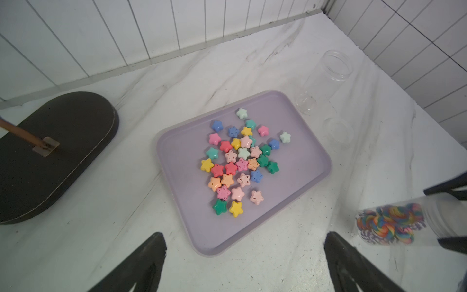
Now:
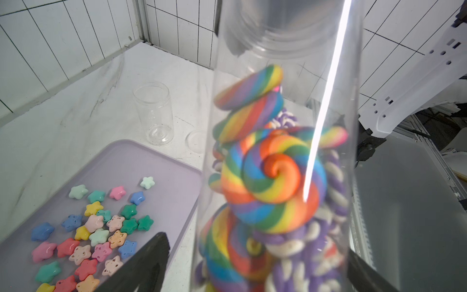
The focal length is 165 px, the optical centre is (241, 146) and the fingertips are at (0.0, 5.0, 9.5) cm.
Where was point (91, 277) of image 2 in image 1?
[231, 176]
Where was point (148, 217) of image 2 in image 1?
[276, 164]
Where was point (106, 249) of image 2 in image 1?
[245, 165]
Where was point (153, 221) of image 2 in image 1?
[278, 170]
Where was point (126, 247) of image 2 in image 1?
[256, 174]
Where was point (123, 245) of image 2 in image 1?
[255, 171]
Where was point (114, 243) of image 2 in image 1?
[250, 165]
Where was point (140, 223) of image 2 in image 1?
[270, 164]
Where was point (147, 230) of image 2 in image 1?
[272, 173]
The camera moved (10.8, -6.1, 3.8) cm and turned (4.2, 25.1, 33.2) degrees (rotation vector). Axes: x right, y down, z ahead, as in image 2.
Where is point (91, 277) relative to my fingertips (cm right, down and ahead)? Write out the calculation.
Match in image 1: (231, 176)
Lens distortion: small
Without the rotation = (231, 176) rotated by (-4.2, -25.1, -33.2) degrees = (181, 215)
Disparity in x = 181 - 91 = 90 px
Pixels from centre = 181 - 241 = -60 px
Depth = (focal length * move right - pixels from centre * move ahead) / disparity = (165 * 10.8 - (-60) * 3.8) / 90 = (1782 - (-228)) / 90 = 2010 / 90 = 22.3 cm
Right of the camera: about -20.4 cm
Down from the camera: about 16.6 cm
Offset = (right, down, depth) - fingertips = (-20.4, 16.6, 22.3) - (0.0, 5.0, 9.5) = (-20.4, 11.6, 12.8) cm
Between the fingers? no
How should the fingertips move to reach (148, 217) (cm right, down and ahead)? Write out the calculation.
Match in image 1: (276, 164)
Lens distortion: small
Without the rotation = (276, 164) rotated by (-4.2, -25.1, -33.2) degrees = (214, 174)
Disparity in x = 214 - 148 = 66 px
Pixels from centre = 214 - 241 = -27 px
Depth = (focal length * move right - pixels from centre * move ahead) / disparity = (165 * 10.8 - (-27) * 3.8) / 66 = (1782 - (-102.6)) / 66 = 1884.6 / 66 = 28.6 cm
Right of the camera: about -16.4 cm
Down from the camera: about 11.6 cm
Offset = (right, down, depth) - fingertips = (-16.4, 11.6, 28.6) - (0.0, 5.0, 9.5) = (-16.4, 6.6, 19.1) cm
Between the fingers? no
